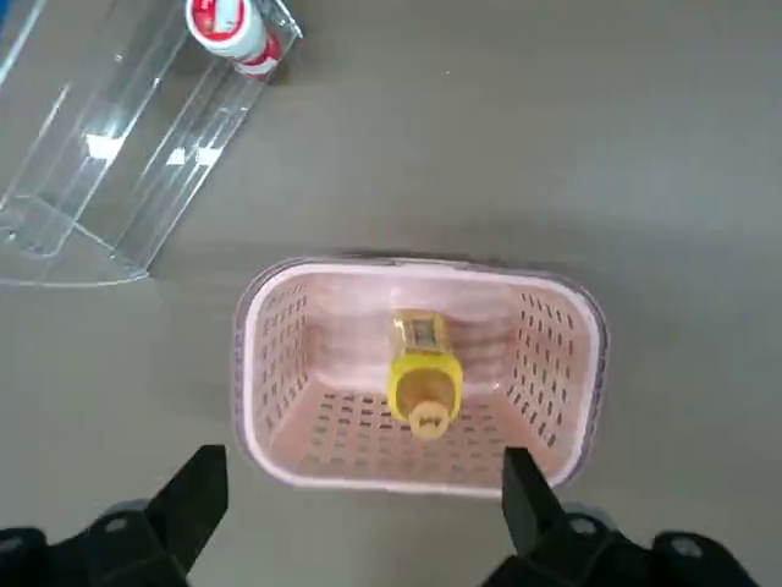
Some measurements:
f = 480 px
Quick check: fingertips to the yellow drink at pixel 424,373, along the approach axis, how far?
(1) 0.792 m
(2) 0.113 m
(3) 0.414 m
(4) 0.216 m
Answer:
4
How far from the tips of my gripper is the pink basket at pixel 556,356?
(1) 0.208 m
(2) 0.085 m
(3) 0.133 m
(4) 0.325 m
Answer:
4
Must the end effector translate rightward to align with the yellow drink at pixel 424,373?
(1) No
(2) Yes
Answer:
2
